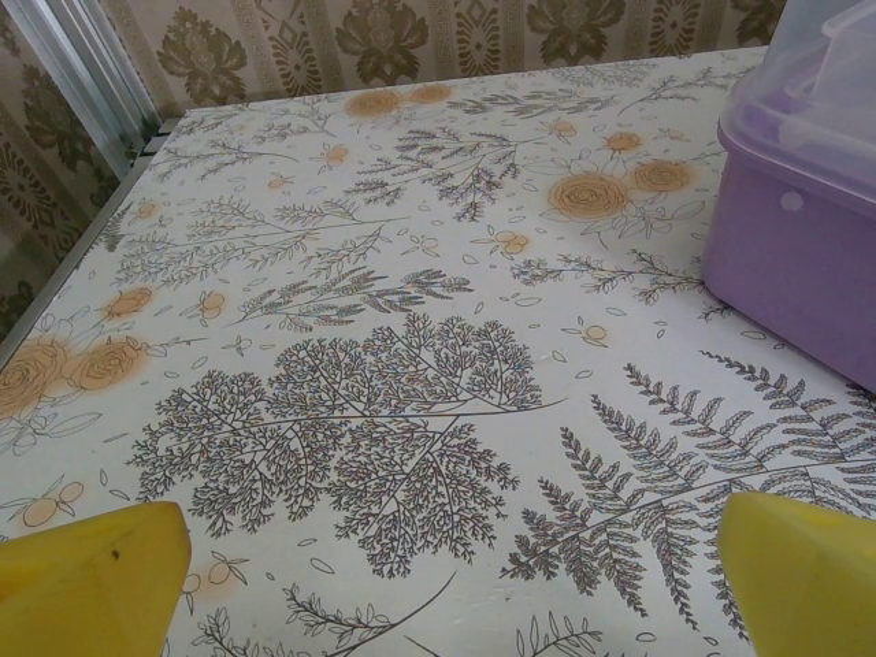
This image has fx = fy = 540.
To measure how far the lid @ [801, 112] is from the gripper, holding the tape's zero end at the gripper, which way would the tape run as seen from the camera, left or right?
Answer: right
Because of the box @ [789, 259], which side of the frame is the risky lane, right or left?
Answer: right
